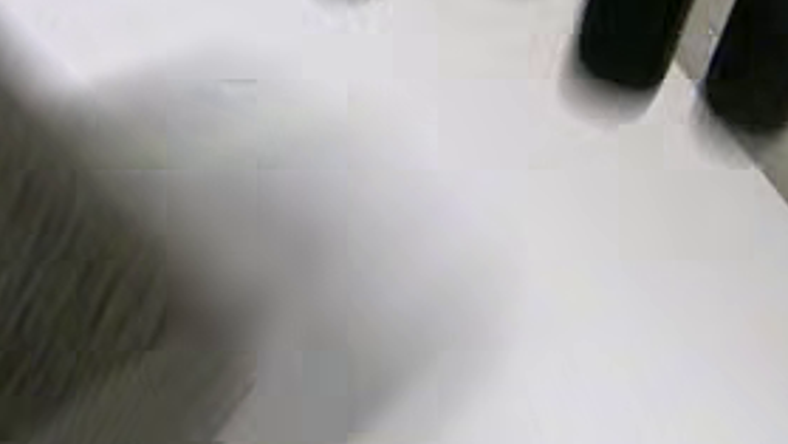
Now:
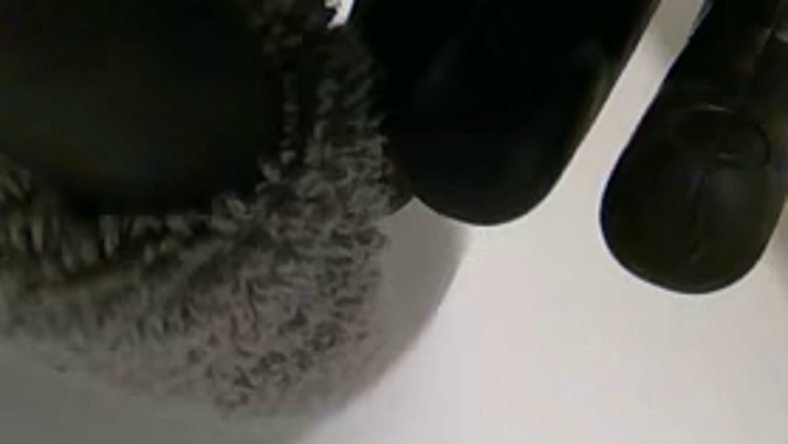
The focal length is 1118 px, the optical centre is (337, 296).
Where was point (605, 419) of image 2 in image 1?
[444, 253]
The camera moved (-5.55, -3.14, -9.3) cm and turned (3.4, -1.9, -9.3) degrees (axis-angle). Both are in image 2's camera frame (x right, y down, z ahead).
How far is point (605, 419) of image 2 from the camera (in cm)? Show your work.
Same point in image 1: (444, 253)
Lens distortion: small
Corrected for the turn = (444, 253) rotated by (-3.4, 1.9, 9.3) degrees = (482, 340)
Disparity in x = 482 − 605 = -123 px
Pixels from centre = 482 − 337 = 145 px
Depth = (focal length × move right − pixels from centre × move ahead) / disparity = (1118 × (-5.55) − 145 × (-9.3)) / (-123) = (-6204.9 − (-1348.5)) / (-123) = -4856.4 / (-123) = 39.5 cm
